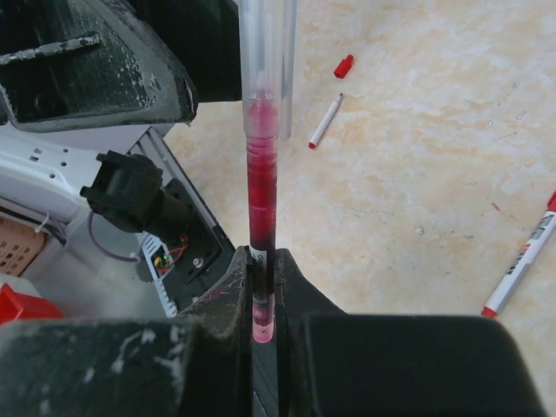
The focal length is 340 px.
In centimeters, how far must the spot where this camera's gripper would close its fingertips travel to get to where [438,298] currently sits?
21.0

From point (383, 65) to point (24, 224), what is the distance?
2.434ft

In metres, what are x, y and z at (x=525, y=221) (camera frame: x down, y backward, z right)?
(0.009, -0.282, 0.207)

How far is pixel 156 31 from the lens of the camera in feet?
0.44

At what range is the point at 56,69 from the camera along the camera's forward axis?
0.11 meters

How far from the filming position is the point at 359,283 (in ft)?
1.10

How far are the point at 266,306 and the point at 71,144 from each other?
2.215 ft

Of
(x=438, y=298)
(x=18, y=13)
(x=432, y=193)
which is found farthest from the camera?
(x=432, y=193)

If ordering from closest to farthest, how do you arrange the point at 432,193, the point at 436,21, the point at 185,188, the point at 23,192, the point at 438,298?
the point at 438,298, the point at 432,193, the point at 436,21, the point at 185,188, the point at 23,192

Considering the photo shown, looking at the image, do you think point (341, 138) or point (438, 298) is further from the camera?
point (341, 138)

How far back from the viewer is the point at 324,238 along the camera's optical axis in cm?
38.1

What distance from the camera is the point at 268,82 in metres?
0.09

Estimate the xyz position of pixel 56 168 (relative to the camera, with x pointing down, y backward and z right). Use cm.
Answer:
(-4.8, -38.4, -25.3)

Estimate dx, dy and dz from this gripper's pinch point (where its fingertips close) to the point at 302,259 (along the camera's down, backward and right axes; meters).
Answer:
(0.034, -0.236, 0.032)

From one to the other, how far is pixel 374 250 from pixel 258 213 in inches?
9.99

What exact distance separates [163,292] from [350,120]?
345 mm

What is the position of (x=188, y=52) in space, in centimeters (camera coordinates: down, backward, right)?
(-6.1, -12.9, -3.4)

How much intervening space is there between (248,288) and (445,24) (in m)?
0.46

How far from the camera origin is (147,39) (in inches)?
3.24

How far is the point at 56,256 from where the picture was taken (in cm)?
69.9

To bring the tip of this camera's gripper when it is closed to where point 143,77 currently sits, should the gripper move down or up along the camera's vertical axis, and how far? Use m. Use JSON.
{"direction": "up", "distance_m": 0.054}

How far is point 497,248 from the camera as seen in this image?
28.5 centimetres

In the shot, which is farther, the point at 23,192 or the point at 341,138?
the point at 23,192

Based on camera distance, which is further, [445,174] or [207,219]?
[207,219]

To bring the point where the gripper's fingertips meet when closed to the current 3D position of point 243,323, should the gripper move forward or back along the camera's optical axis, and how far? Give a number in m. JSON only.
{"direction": "back", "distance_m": 0.065}

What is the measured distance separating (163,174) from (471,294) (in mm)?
519

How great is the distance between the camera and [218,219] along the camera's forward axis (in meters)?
0.49
